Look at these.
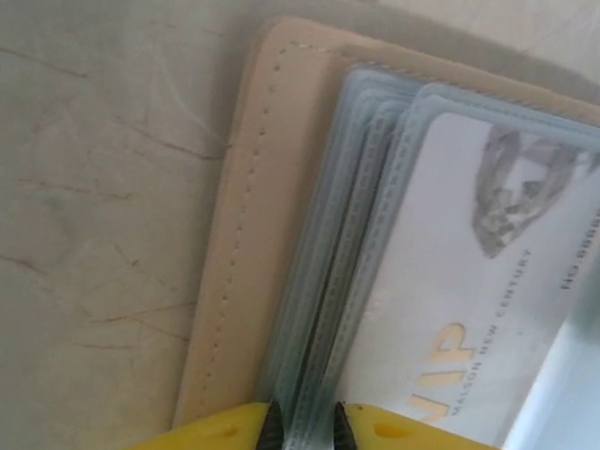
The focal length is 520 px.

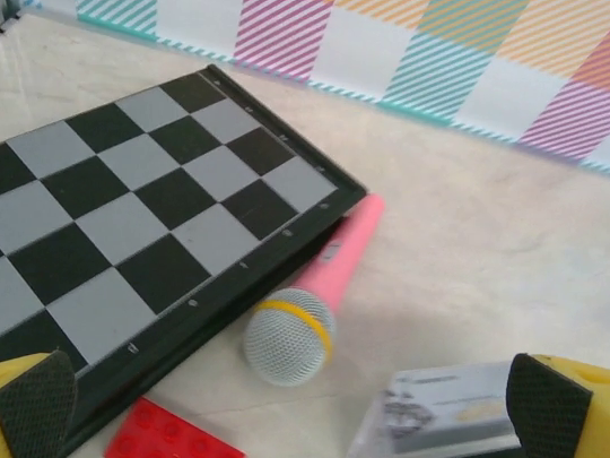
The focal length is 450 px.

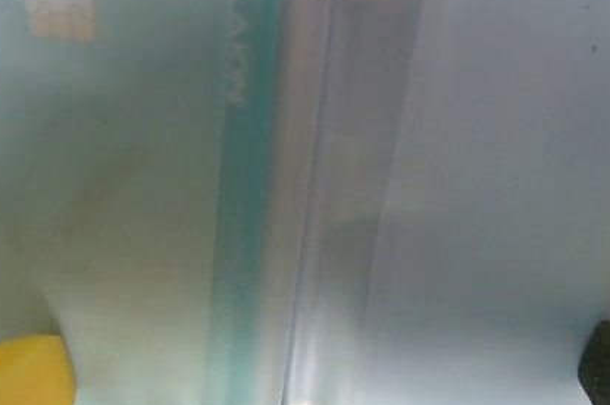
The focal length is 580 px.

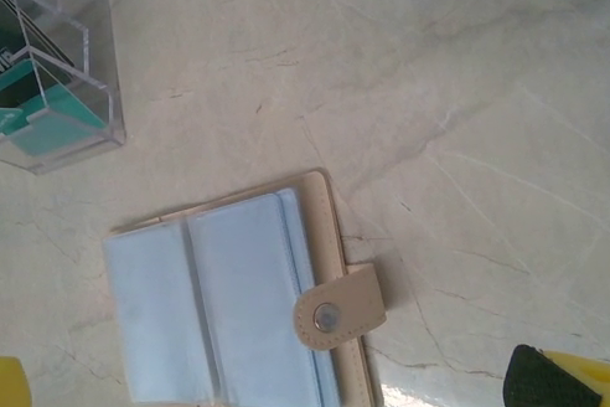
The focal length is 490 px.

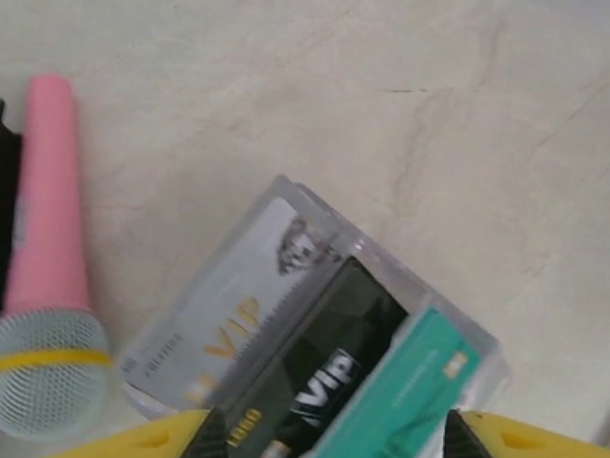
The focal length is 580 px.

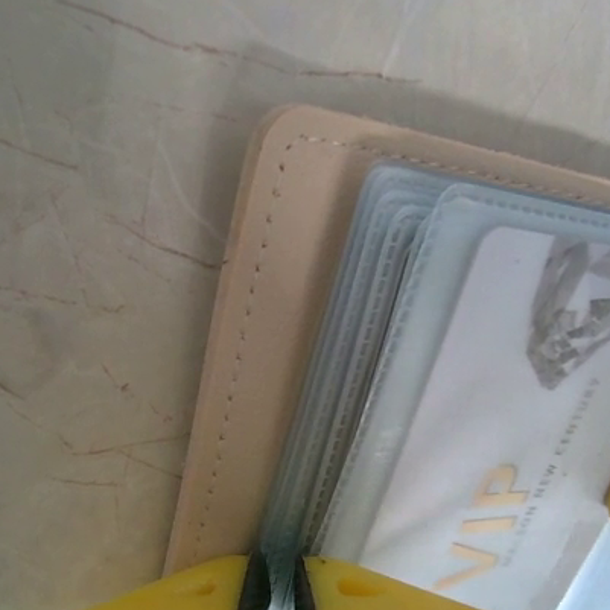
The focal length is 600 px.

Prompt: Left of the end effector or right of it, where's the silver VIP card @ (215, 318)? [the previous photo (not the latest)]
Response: Left

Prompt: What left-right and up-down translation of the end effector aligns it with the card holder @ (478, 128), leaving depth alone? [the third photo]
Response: Right: 21 mm, up: 38 mm

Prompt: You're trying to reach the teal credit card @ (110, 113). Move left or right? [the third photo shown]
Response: Left

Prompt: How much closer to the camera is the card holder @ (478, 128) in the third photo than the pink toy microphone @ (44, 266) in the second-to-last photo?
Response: 168 mm

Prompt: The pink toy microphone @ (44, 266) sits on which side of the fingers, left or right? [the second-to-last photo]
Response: Left

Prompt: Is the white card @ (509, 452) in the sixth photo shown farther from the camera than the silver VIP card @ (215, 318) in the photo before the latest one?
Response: No

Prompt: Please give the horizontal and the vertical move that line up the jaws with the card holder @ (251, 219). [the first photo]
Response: Left: 9 mm, up: 39 mm

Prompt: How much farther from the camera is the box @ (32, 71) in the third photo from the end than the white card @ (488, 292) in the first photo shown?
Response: 166 mm

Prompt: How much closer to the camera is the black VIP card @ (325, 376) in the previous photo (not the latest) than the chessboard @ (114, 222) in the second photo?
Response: 45 mm

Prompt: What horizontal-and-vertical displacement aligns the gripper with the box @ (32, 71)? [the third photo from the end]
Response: Left: 127 mm, up: 17 mm

